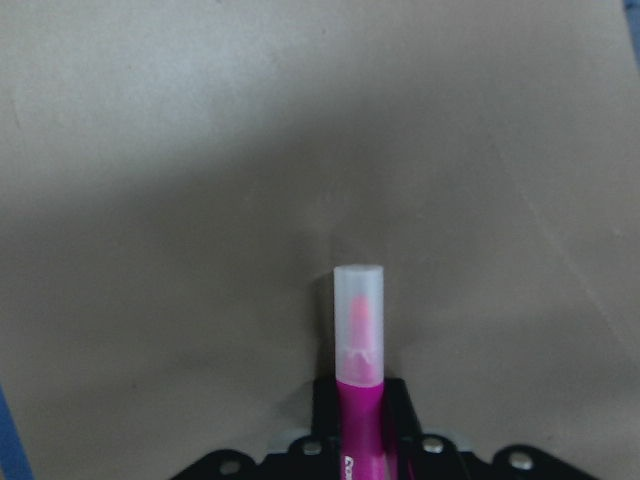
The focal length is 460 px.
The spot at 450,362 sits 0.158 m from the camera.
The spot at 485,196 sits 0.153 m from the camera.
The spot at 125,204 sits 0.156 m from the camera.
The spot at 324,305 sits 0.158 m from the camera.
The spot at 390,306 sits 0.157 m from the camera.
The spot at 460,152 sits 0.152 m from the camera.
